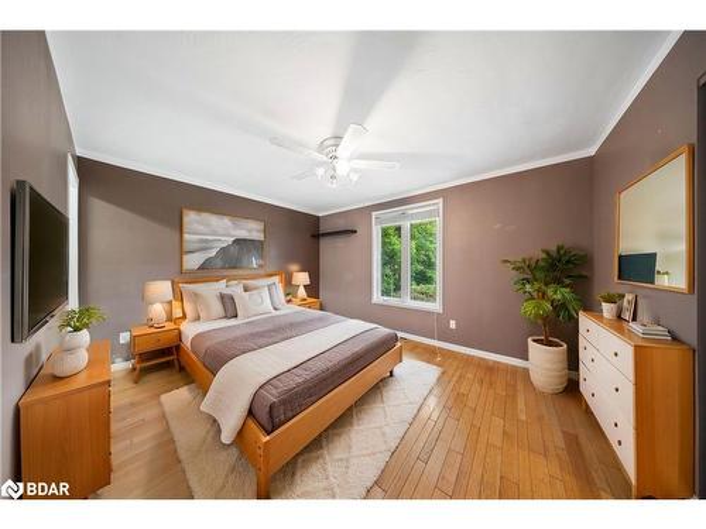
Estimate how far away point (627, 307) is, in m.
1.59
